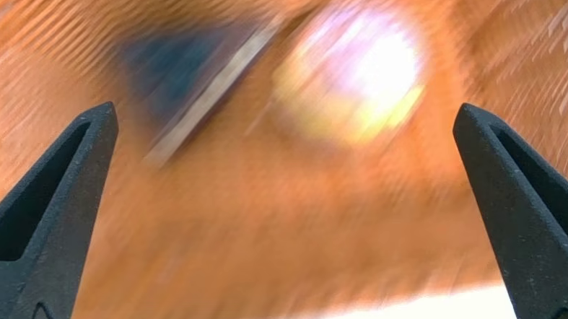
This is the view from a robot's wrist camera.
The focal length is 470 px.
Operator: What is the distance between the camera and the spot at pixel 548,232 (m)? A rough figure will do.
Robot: 0.08
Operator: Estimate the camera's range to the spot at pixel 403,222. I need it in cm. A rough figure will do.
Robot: 25
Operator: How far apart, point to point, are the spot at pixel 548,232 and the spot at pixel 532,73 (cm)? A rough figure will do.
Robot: 18
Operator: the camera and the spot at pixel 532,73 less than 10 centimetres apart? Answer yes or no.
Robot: no
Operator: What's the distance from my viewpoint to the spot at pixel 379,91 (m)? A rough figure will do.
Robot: 0.26
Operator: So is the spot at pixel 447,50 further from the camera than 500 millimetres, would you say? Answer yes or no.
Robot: no
